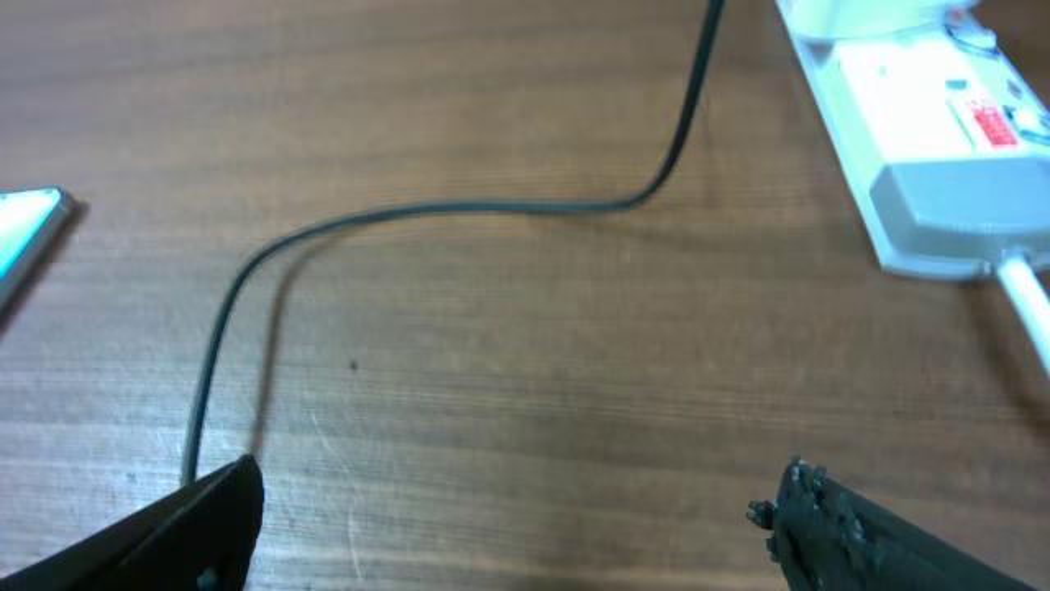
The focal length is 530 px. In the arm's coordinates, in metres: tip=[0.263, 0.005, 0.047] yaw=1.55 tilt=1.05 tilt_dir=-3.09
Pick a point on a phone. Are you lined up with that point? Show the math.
Phone: at (38, 210)
Going straight down, the gripper lands at: (545, 552)
Gap right in the picture ≈ -0.245 m
Gap up in the picture ≈ 0.153 m
Picture right, in the arm's axes = (cos(yaw), sin(yaw)) = (cos(1.55), sin(1.55)) = (0.021, 1.000)
Picture up, in the arm's axes = (-sin(yaw), cos(yaw)) = (-1.000, 0.021)
Move = gap right × picture right + gap up × picture up = -0.245 × (0.021, 1.000) + 0.153 × (-1.000, 0.021) = (-0.158, -0.242) m
Target = tip + move = (0.263, 0.005) + (-0.158, -0.242) = (0.105, -0.237) m
Distance to move = √((-0.158)² + (-0.242)²) = 0.289 m
Lined up (within 0.02 m)? 0.289 ≥ 0.02, so no
